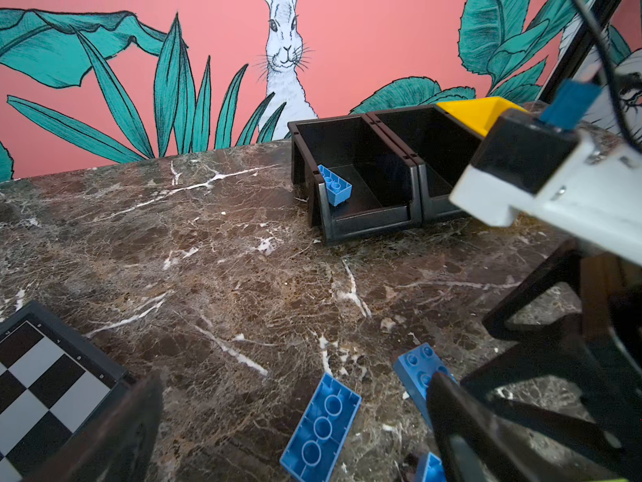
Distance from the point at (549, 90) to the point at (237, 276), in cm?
85.6 cm

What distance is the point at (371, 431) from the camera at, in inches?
8.6 in

